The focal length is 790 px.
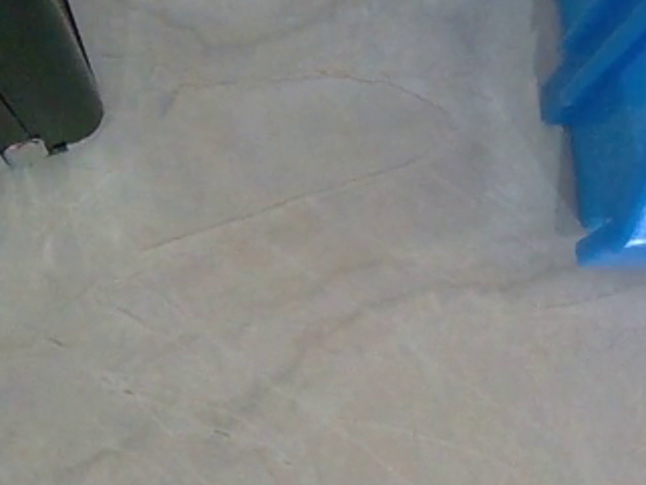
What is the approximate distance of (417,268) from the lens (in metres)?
0.277

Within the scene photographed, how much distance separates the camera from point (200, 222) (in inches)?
10.81

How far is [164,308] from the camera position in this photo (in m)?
0.267

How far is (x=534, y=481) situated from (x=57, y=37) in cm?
20.0

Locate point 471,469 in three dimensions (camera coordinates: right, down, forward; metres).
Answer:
(0.051, 0.078, 0.263)

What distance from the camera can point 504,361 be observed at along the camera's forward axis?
27.2cm

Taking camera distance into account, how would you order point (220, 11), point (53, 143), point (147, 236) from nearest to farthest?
1. point (53, 143)
2. point (147, 236)
3. point (220, 11)

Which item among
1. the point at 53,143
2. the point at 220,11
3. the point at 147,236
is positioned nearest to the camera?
the point at 53,143

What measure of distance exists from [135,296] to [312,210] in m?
0.066

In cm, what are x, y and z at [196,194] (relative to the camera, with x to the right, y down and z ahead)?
(-4.2, -1.6, 27.7)

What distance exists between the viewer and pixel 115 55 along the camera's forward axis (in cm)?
28.6

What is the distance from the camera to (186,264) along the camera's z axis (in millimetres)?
271

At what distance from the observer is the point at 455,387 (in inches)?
10.58

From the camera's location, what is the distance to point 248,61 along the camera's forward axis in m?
0.290

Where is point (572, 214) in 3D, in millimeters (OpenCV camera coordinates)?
(93, -11, 288)

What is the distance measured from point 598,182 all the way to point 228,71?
0.445 ft

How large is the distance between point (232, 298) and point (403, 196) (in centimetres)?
7.0

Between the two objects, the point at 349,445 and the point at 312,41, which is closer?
the point at 349,445

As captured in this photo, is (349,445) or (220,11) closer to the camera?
(349,445)

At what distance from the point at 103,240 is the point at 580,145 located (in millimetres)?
169

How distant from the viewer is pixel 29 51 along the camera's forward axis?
20.1 cm

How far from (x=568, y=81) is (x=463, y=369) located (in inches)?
4.18

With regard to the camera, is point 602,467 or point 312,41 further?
point 312,41
